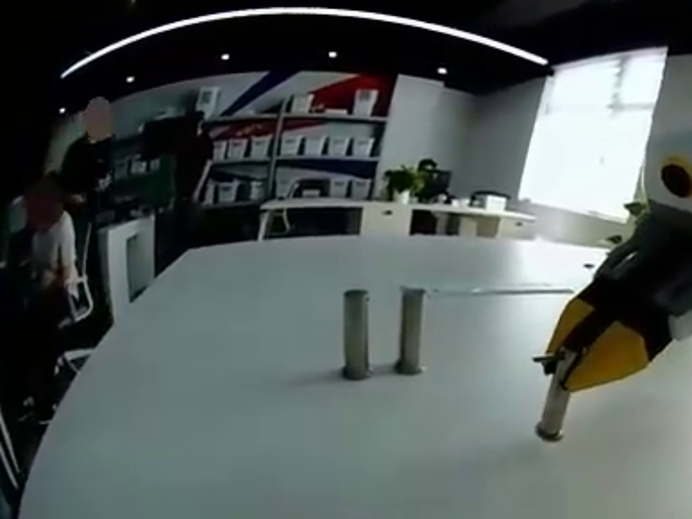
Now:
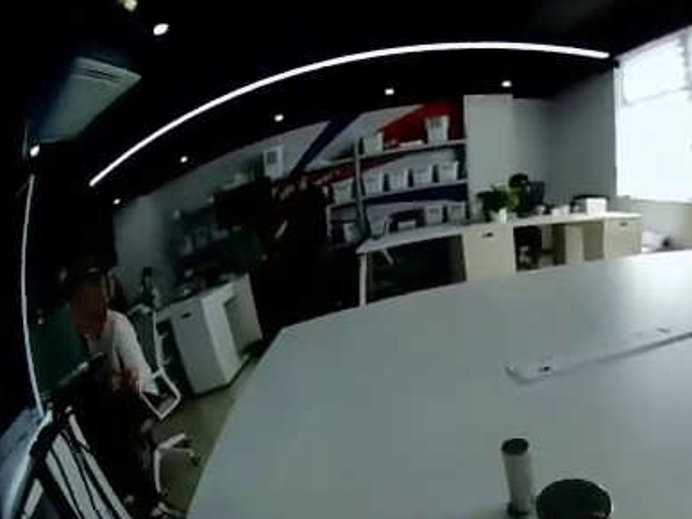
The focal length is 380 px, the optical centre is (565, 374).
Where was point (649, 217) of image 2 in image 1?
[545, 222]
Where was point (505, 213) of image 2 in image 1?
[407, 196]
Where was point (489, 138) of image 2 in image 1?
[409, 121]
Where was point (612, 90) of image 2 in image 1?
[540, 96]
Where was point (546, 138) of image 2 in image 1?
[463, 132]
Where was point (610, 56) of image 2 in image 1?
[548, 63]
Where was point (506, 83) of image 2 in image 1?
[442, 70]
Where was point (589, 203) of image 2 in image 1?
[489, 199]
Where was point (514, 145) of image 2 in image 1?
[431, 133]
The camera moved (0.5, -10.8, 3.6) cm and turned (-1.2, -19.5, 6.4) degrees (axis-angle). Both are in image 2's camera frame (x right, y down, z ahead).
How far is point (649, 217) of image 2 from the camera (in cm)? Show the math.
Same point in image 1: (545, 222)
Lens distortion: too large to triangulate
Depth ≈ 369.5 cm
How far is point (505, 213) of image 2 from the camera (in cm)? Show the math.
Same point in image 1: (407, 196)
Lens distortion: too large to triangulate
Depth ≈ 319.3 cm
